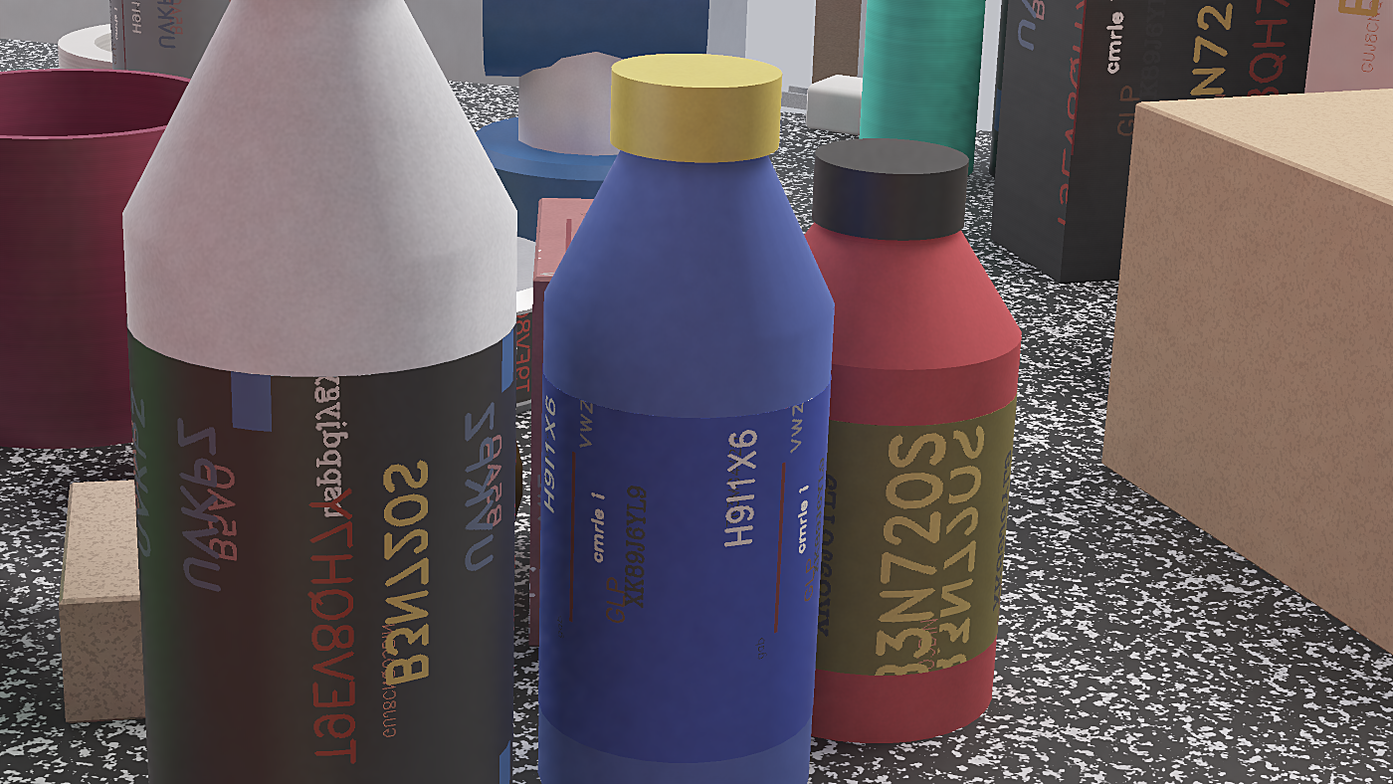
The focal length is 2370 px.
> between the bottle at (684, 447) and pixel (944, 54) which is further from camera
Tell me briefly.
Pixel (944, 54) lies farther out.
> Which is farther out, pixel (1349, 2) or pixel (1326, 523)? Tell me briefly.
That would be pixel (1349, 2).
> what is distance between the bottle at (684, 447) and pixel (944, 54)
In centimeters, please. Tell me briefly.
About 51.9 centimeters, straight-line.
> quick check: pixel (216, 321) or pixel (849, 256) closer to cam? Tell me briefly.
The closer one is pixel (216, 321).
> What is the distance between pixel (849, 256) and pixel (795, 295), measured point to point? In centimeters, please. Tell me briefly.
Estimated: 4.3 centimeters.
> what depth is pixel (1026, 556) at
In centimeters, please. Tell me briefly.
I'd say 56.6 centimeters.
